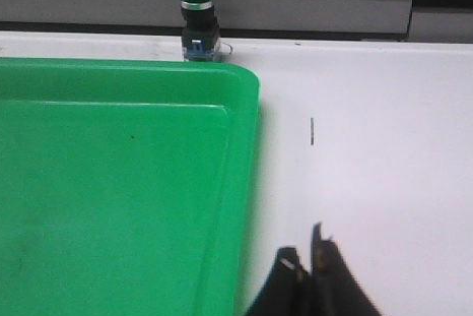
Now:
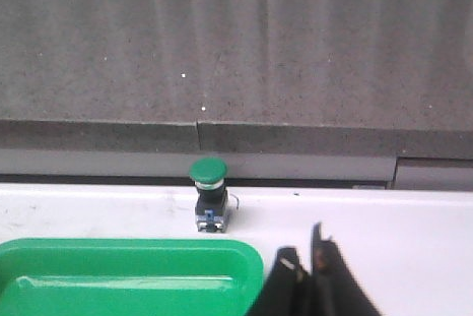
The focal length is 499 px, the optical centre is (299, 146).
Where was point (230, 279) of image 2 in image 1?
[221, 107]
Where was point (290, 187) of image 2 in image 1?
[291, 38]
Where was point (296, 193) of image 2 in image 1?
[298, 43]
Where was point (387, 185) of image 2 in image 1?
[400, 38]
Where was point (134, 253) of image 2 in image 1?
[109, 73]
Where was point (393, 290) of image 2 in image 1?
[408, 119]
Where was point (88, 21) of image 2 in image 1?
out of view
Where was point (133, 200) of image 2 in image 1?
[112, 44]
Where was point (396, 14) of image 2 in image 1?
out of view
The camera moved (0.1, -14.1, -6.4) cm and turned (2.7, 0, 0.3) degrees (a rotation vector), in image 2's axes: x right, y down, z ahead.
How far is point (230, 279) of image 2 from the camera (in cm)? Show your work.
Match in image 1: (221, 107)
Lens distortion: small
Without the rotation = (221, 107) rotated by (-2.7, 0, -0.3) degrees = (221, 131)
Parallax in y = 131 - 279 = -148 px
Pixels from centre = 131 - 146 = -15 px
Depth = (focal length * move down - pixels from centre * move ahead) / parallax = (499 * (-14.1) - (-15) * (-6.4)) / (-148) = (-7035.9 - 96) / (-148) = -7131.9 / (-148) = 48.2 cm
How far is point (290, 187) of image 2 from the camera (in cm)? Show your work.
Match in image 1: (291, 38)
Lens distortion: small
Without the rotation = (291, 38) rotated by (-2.7, 0, -0.3) degrees = (291, 62)
Parallax in y = 62 - 187 = -125 px
Pixels from centre = 62 - 146 = -84 px
Depth = (focal length * move down - pixels from centre * move ahead) / parallax = (499 * (-14.1) - (-84) * (-6.4)) / (-125) = (-7035.9 - 537.6) / (-125) = -7573.5 / (-125) = 60.6 cm
